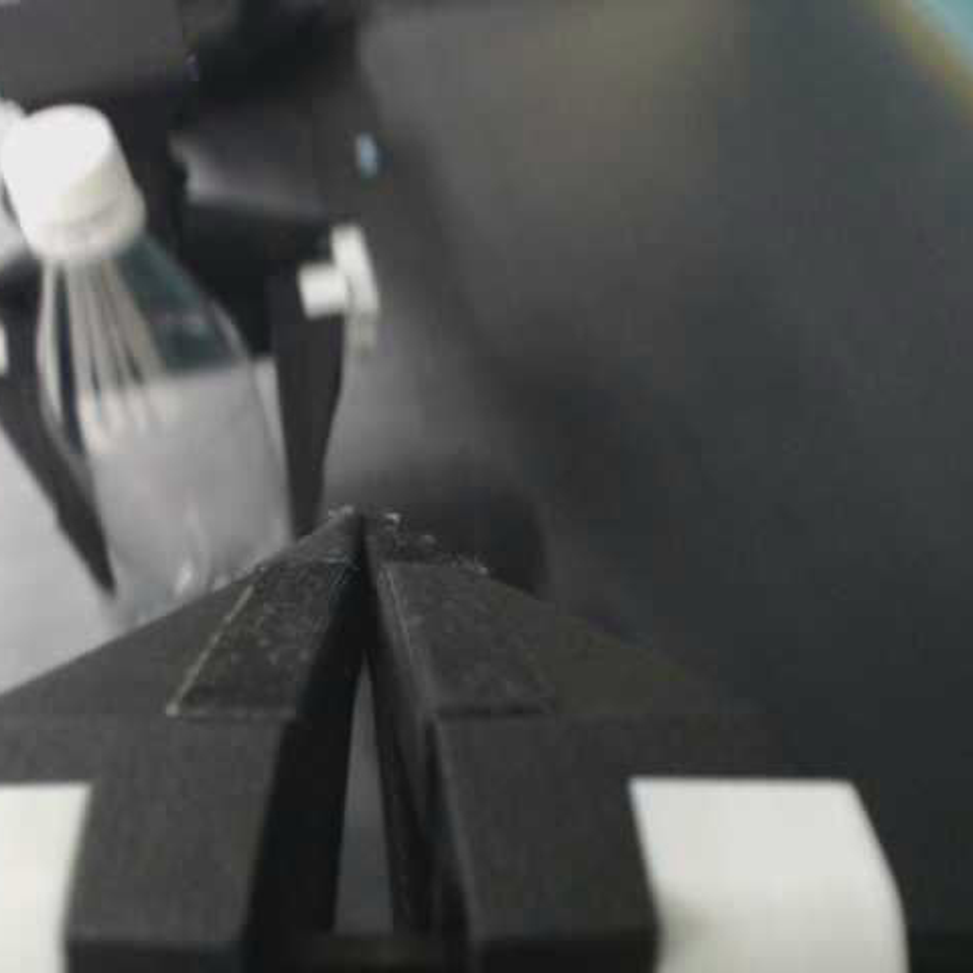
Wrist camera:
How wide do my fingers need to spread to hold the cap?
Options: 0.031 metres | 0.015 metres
0.031 metres
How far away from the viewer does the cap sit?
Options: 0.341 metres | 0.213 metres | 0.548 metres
0.341 metres
